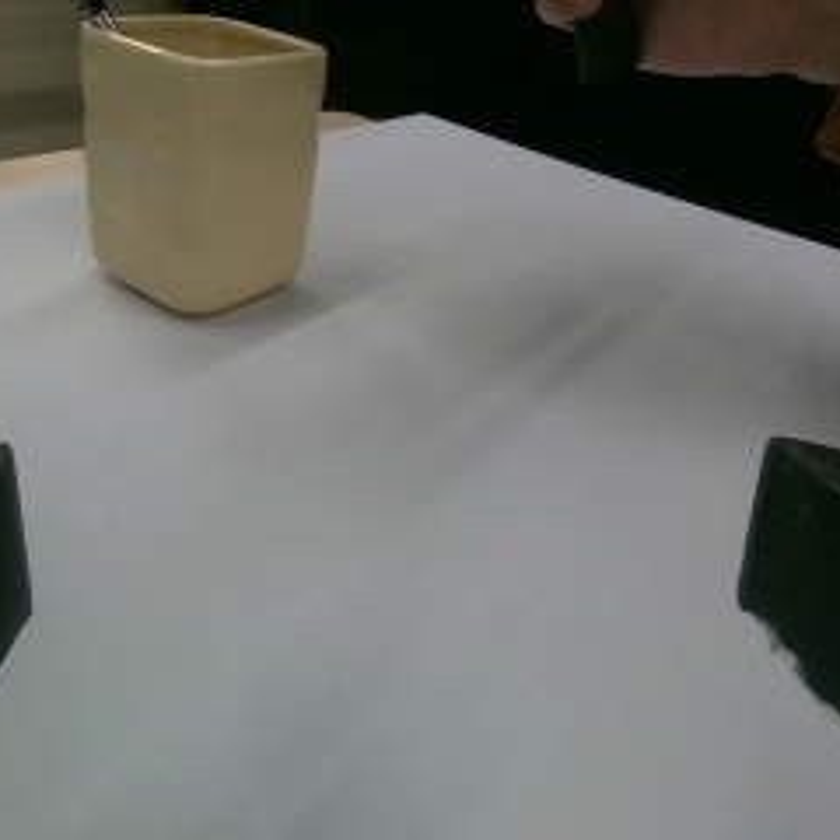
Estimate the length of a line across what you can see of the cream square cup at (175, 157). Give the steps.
Physical size ≈ 10.0 cm
Opposite edges: (85, 157), (316, 157)
Apparent size = 316 − 85 = 231 px
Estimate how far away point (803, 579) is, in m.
0.07
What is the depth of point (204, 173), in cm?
30.0
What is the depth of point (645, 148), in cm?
86.7
